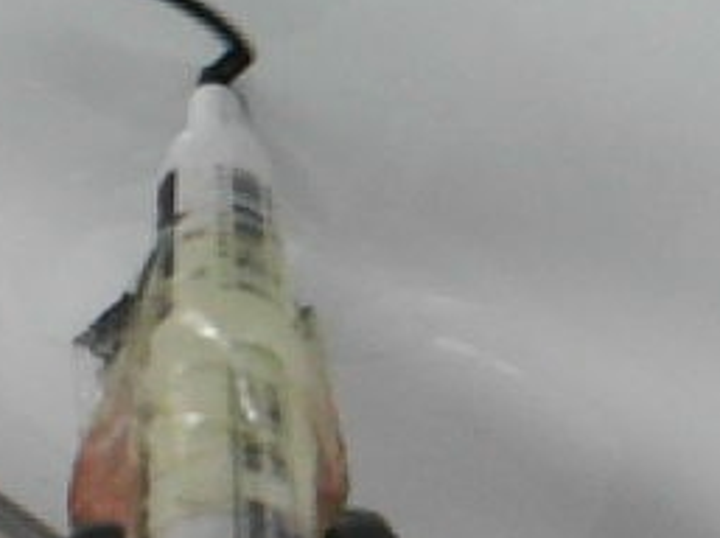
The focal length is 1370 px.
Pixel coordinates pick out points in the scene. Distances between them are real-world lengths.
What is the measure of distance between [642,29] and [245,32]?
0.05 meters

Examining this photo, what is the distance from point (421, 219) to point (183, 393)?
5.6cm

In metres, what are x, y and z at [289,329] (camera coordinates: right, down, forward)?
(-0.007, 0.006, 0.138)

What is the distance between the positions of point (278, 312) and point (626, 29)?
4.7cm

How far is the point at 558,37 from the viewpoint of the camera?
0.15m

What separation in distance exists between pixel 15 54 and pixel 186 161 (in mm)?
43

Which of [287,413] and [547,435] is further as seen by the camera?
[547,435]

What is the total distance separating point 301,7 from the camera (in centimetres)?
16.3

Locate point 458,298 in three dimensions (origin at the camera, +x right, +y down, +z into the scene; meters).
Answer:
(0.012, 0.004, 0.177)

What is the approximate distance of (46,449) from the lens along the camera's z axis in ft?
0.77

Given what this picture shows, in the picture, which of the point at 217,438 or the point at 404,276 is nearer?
the point at 217,438

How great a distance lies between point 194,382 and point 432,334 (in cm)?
6.2

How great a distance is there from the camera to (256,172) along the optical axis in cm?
16.0

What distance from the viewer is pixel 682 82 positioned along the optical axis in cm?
14.7

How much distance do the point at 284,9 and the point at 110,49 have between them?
29mm

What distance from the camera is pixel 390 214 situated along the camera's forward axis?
174 millimetres

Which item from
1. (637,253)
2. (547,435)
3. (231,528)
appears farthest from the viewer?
(547,435)

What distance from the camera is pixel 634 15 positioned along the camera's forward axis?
0.476 feet

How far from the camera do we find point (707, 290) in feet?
0.52

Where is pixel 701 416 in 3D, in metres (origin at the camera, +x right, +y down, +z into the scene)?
(0.041, 0.018, 0.169)

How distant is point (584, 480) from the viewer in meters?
0.18

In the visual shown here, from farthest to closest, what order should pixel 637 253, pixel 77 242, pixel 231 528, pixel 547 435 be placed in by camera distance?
pixel 77 242
pixel 547 435
pixel 637 253
pixel 231 528

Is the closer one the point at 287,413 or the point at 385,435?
the point at 287,413
